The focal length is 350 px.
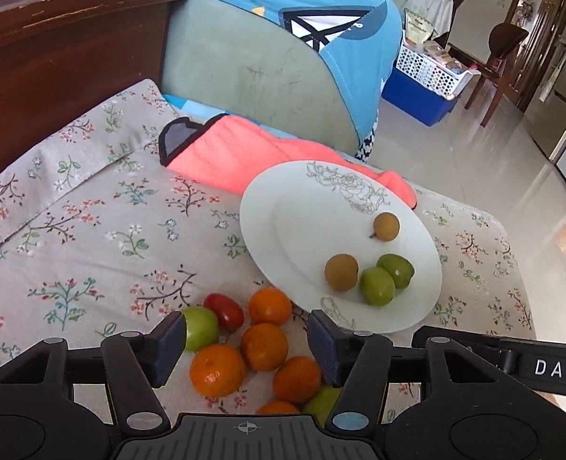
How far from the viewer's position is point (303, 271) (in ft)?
0.948

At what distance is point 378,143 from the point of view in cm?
137.7

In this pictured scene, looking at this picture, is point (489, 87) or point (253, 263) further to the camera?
point (489, 87)

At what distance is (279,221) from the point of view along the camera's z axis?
0.321m

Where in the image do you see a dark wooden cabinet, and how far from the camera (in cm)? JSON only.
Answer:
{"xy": [12, 63], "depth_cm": 20.5}

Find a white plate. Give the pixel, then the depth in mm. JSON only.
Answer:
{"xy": [262, 210], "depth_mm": 317}

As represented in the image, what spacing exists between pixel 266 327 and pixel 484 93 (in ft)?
9.461

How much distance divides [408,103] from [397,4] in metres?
0.559

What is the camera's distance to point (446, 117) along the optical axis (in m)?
1.989

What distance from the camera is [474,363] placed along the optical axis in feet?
0.263

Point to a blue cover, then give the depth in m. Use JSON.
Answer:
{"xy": [295, 26], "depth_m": 0.401}

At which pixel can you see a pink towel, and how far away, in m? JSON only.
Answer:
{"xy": [248, 148], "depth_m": 0.371}

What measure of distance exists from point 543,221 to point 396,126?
96.7 centimetres

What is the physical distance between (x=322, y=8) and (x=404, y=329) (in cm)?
37.7

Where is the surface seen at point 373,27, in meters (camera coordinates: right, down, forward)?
(0.119, -0.253, 0.380)

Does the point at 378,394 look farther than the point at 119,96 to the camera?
No

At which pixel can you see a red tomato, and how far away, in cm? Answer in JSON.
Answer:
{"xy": [223, 311], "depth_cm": 23.1}

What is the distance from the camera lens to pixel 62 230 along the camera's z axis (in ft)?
0.836

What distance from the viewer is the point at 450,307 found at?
0.320m

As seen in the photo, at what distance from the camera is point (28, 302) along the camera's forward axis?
0.659 ft

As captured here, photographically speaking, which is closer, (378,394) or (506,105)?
(378,394)

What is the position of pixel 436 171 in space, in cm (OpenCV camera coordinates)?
(64.1, -24.1, 135.4)
